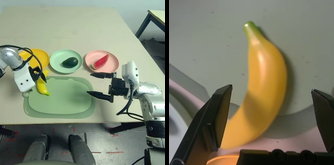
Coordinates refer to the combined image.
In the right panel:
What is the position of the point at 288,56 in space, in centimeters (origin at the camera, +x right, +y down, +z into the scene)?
(3.6, -2.5, 13.5)

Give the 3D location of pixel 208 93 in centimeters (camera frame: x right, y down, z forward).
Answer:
(-5.5, 1.4, 18.6)

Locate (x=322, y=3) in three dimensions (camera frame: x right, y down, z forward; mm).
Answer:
(58, -65, 111)

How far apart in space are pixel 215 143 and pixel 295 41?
10.6cm

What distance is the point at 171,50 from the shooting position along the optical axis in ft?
0.613

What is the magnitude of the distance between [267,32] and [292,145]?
0.134 metres

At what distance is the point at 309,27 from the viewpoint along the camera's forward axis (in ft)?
0.395

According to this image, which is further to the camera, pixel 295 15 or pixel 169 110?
pixel 169 110

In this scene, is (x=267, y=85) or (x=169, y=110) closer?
(x=267, y=85)

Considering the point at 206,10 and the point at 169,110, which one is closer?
the point at 206,10

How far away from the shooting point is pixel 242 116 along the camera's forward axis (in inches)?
5.59

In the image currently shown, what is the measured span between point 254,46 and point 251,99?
1.94 inches

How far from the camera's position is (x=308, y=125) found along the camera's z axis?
15.2cm

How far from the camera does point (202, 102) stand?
0.196 meters

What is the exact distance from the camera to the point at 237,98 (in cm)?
17.4

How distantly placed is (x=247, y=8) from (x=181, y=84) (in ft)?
0.446

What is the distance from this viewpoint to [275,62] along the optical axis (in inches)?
4.81

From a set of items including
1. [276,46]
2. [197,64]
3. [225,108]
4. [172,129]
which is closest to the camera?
[225,108]

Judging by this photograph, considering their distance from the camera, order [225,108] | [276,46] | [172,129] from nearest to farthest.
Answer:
[225,108], [276,46], [172,129]

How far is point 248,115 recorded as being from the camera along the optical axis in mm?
139

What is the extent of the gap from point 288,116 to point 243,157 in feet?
0.352

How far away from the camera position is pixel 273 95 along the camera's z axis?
128 millimetres
